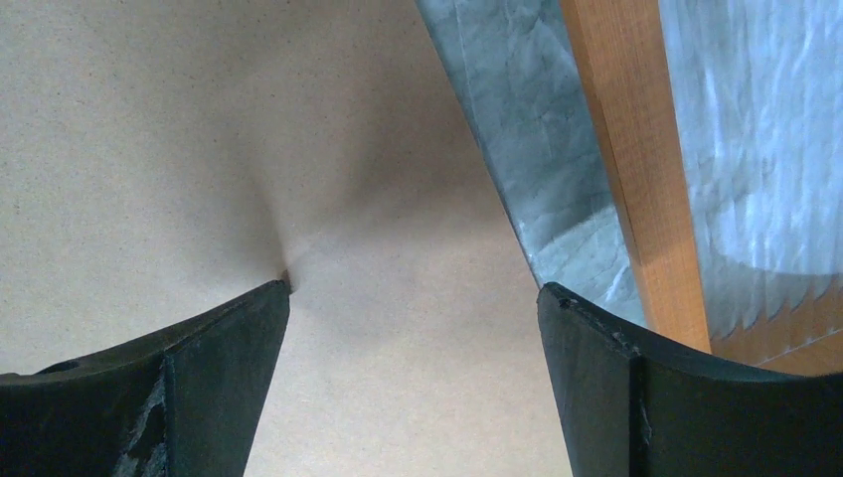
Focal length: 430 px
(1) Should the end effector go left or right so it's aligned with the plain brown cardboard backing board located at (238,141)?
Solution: Aligning the TCP with the plain brown cardboard backing board located at (238,141) requires a shift to the left.
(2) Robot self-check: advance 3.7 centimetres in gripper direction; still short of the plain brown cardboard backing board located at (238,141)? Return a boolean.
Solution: False
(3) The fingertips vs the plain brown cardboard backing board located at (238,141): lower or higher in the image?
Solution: In the image, the fingertips appear lower than the plain brown cardboard backing board located at (238,141).
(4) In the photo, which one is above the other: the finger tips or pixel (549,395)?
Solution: The finger tips appear above pixel (549,395) in the photo.
